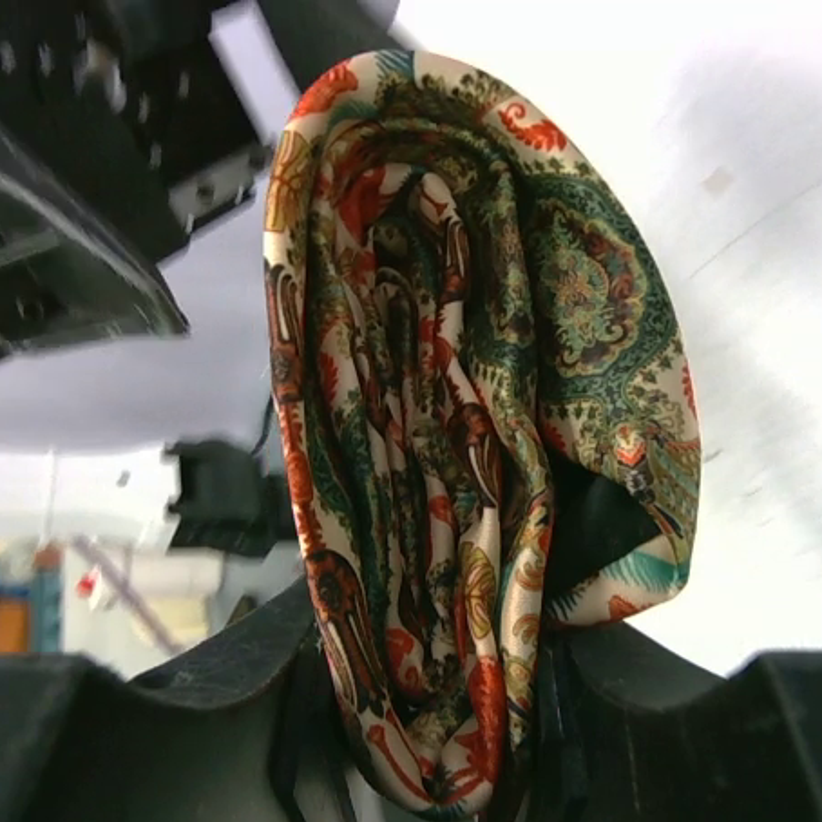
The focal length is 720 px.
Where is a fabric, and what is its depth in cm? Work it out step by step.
Pixel: (473, 324)
Endpoints: (286, 460), (690, 384)
Size in the image = √((690 - 286)² + (460 - 384)²) = 411 px
True size ≈ 5.3 cm
Distance from the camera = focal length · true size / size in the image = 720 · 5.3 / 411 = 9.3 cm
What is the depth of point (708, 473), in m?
0.289
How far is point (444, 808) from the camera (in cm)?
8.5
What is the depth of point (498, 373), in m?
0.096
